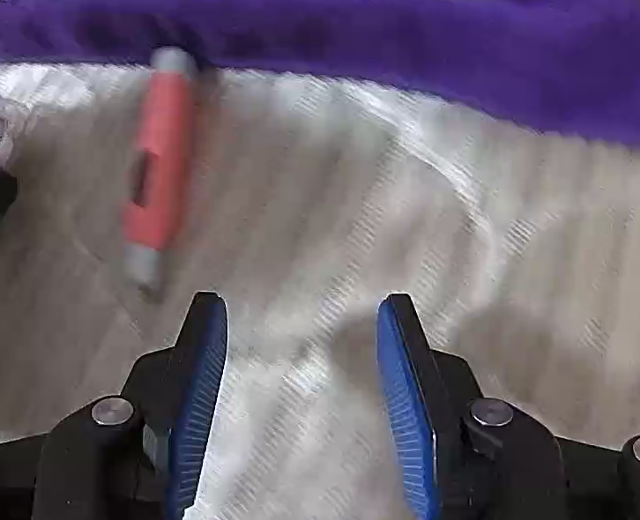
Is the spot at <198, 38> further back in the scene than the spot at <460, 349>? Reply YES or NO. YES.
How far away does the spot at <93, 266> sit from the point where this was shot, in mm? 175 millimeters.
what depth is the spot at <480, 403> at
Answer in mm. 85 millimeters.
